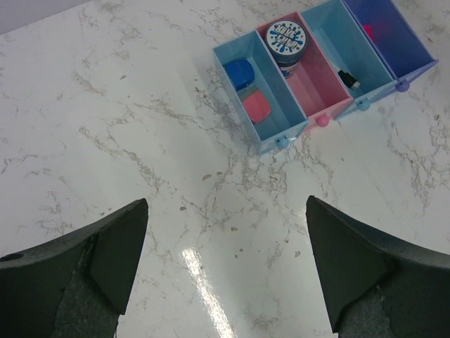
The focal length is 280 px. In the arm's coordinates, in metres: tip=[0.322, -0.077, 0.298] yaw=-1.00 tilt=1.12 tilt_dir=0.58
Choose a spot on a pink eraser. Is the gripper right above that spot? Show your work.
Pink eraser: at (256, 105)
Going straight down, the gripper lands at: (229, 227)
Gap right in the picture ≈ 0.045 m
Gap up in the picture ≈ 0.187 m
Picture right, in the arm's axes = (cos(yaw), sin(yaw)) = (cos(-1.00), sin(-1.00)) = (0.540, -0.841)
Picture up, in the arm's axes = (-sin(yaw), cos(yaw)) = (0.841, 0.540)
Move = gap right * picture right + gap up * picture up = 0.045 * (0.540, -0.841) + 0.187 * (0.841, 0.540) = (0.182, 0.063) m
Goal = tip + move = (0.322, -0.077) + (0.182, 0.063) = (0.504, -0.014) m
Distance to move = sqrt(0.182^2 + 0.063^2) = 0.193 m
Lined up (within 0.02 m)? 0.193 >= 0.02, so no
